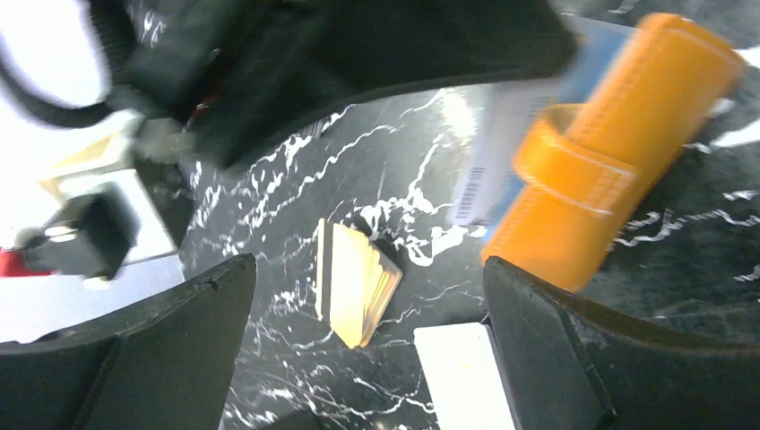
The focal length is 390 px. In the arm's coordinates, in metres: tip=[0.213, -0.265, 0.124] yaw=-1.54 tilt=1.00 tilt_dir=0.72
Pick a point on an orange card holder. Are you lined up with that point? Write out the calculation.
Orange card holder: at (597, 152)
Where the gripper would land if it went straight down: (502, 226)
Offset right in the image ≈ 0.065 m
Offset up in the image ≈ 0.043 m
Image right, in the arm's axes = (cos(yaw), sin(yaw)) = (cos(-1.54), sin(-1.54)) = (0.031, -1.000)
Image up, in the arm's axes = (-sin(yaw), cos(yaw)) = (1.000, 0.031)
Move = offset right · image right + offset up · image up = 0.065 · (0.031, -1.000) + 0.043 · (1.000, 0.031) = (0.045, -0.064) m
Target = tip + move = (0.213, -0.265) + (0.045, -0.064) = (0.258, -0.329) m
Length of the move = √(0.045² + (-0.064)²) = 0.078 m
Lined up (within 0.02 m)? 0.078 ≥ 0.02, so no
